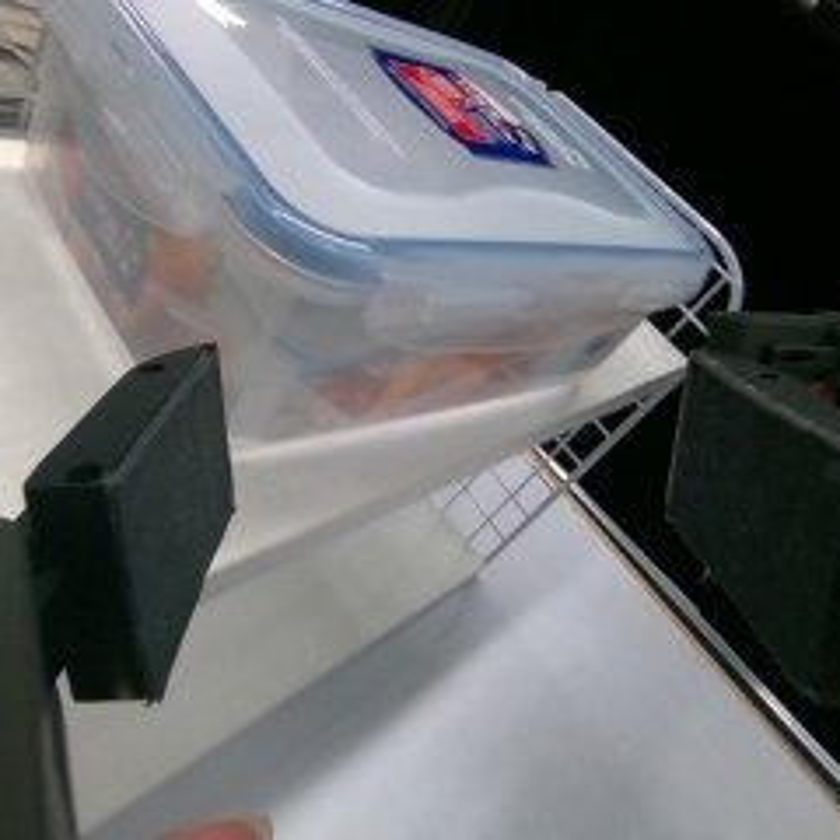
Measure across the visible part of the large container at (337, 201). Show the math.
True size ≈ 19.6 cm
Opposite edges: (54, 220), (680, 220)
Apparent size = 680 - 54 = 626 px
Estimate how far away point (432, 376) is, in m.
0.208
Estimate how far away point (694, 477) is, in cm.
10.5
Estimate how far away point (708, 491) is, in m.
0.101
